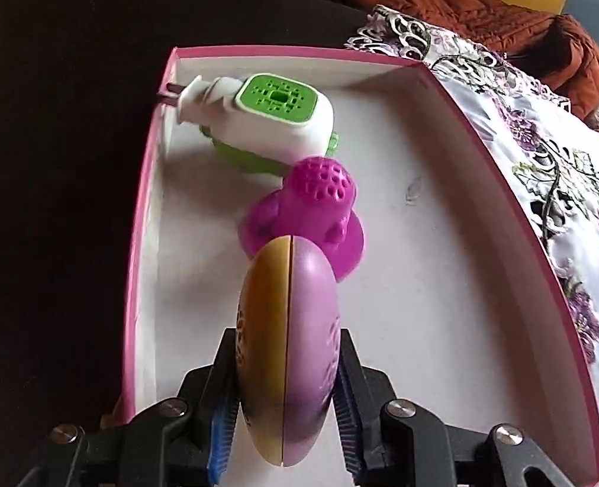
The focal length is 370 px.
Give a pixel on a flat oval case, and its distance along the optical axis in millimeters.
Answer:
(287, 350), 81 millimeters

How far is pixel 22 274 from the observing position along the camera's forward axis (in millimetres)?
142

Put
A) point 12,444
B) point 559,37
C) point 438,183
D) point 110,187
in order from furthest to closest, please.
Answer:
point 559,37, point 438,183, point 110,187, point 12,444

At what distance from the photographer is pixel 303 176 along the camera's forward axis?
143mm

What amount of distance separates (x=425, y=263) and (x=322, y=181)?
0.08 meters

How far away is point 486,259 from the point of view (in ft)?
0.61

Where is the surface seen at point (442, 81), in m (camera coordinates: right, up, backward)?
(0.136, 0.152, -0.301)

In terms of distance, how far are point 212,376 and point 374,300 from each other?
0.09 meters

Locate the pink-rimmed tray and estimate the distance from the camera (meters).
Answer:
(489,160), 0.195 meters

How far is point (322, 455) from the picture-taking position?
12.2cm

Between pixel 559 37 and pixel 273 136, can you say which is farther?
pixel 559 37

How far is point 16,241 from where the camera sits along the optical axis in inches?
5.92

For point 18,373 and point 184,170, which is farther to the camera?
point 184,170

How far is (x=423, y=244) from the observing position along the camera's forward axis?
0.608ft

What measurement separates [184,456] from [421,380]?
0.11 meters

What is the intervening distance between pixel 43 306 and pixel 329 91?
22.9 cm

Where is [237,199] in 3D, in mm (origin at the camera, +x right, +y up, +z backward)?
(-31, 22, -182)

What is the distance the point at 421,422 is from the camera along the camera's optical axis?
70 millimetres

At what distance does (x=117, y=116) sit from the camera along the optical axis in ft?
0.69
